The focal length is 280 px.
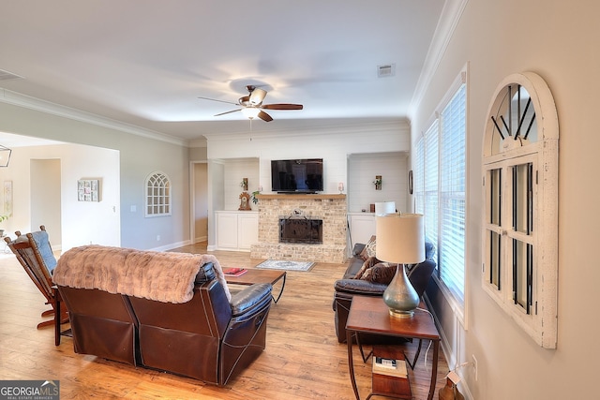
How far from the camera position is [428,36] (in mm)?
2594

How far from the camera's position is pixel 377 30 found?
2494mm

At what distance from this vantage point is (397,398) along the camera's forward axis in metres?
1.95

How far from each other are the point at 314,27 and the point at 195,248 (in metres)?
6.21

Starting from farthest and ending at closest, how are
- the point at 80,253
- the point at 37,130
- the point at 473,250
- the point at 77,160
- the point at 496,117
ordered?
1. the point at 77,160
2. the point at 37,130
3. the point at 80,253
4. the point at 473,250
5. the point at 496,117

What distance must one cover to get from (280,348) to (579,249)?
2375 millimetres

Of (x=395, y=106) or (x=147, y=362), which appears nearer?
(x=147, y=362)

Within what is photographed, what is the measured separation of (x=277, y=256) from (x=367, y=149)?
119 inches

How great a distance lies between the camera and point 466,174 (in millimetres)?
1907

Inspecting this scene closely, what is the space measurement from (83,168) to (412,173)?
7.08m

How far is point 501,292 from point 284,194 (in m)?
5.20

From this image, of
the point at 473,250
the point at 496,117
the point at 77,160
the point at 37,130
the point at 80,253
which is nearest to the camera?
the point at 496,117

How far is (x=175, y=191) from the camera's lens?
726 centimetres

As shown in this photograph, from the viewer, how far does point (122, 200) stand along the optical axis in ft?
19.2

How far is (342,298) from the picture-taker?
2.56 m

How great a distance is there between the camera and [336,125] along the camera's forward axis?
5.90 metres

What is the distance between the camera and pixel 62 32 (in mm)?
2514

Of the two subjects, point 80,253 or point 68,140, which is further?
point 68,140

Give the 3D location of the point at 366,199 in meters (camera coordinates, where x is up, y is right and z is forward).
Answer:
(0.02, 1.52, 6.48)

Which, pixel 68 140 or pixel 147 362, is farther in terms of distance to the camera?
pixel 68 140

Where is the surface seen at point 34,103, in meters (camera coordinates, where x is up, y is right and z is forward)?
(1.47, -4.05, 4.30)

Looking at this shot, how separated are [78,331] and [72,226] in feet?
17.9

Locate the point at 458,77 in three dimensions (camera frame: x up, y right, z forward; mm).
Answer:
(906, 1172, 2080)
